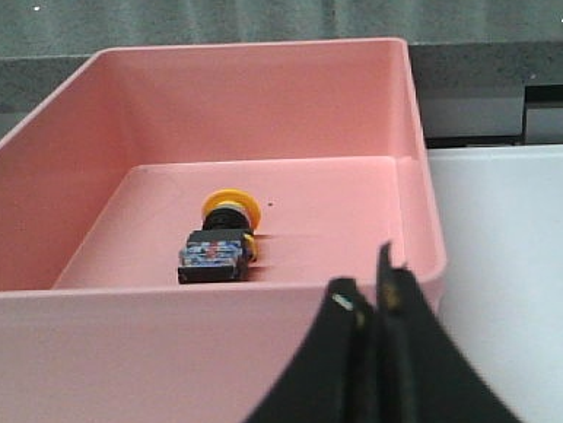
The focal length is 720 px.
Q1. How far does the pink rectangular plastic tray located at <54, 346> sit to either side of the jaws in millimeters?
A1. Roughly 125 millimeters left.

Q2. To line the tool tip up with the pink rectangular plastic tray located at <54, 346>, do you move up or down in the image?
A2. Shift down, then it points at the pink rectangular plastic tray located at <54, 346>.

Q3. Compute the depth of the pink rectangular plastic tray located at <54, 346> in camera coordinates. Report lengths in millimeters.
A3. Maybe 287 millimeters.

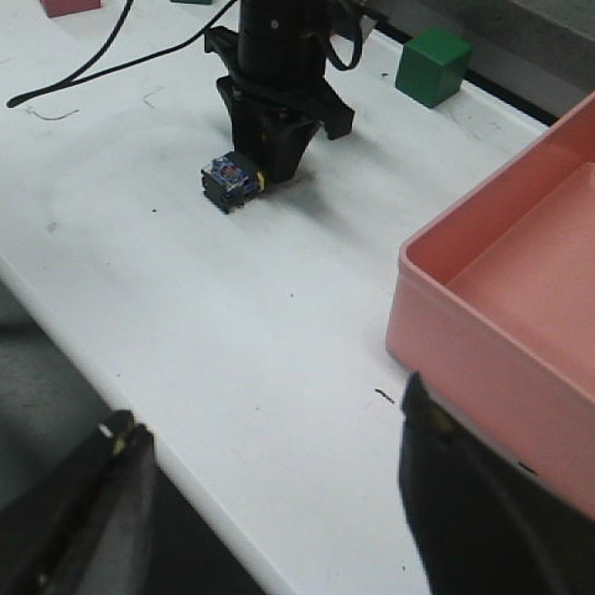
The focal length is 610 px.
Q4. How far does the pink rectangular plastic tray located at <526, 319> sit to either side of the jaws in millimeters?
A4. Roughly 189 millimeters right.

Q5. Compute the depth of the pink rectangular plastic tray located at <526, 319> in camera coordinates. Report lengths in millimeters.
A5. Maybe 450 millimeters.

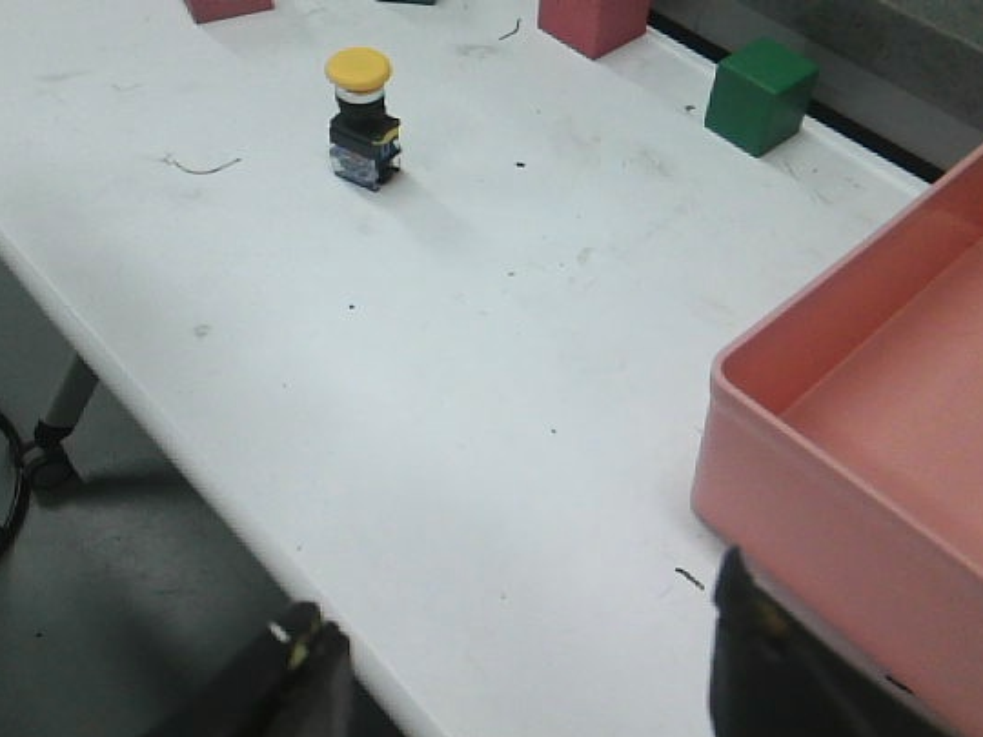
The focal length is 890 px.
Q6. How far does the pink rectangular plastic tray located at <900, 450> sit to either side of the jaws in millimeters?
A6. Roughly 194 millimeters right.

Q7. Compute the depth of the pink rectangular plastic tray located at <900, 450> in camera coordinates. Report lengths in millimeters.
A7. Maybe 458 millimeters.

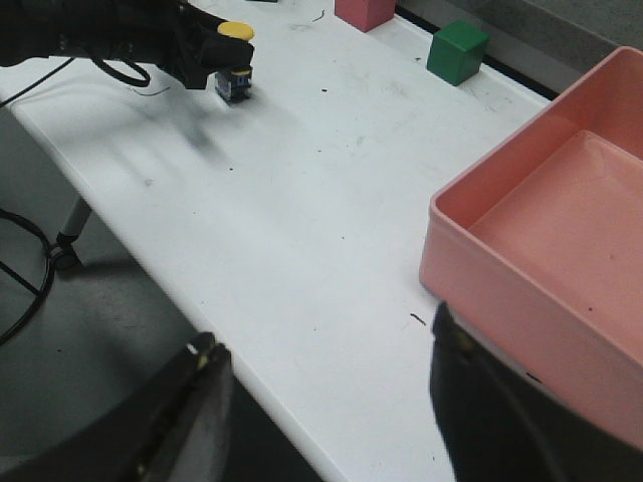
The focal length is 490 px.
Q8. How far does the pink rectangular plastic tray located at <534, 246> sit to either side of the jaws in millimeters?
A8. Roughly 194 millimeters right.

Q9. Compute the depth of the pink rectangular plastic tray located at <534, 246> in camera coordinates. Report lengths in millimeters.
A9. Maybe 458 millimeters.

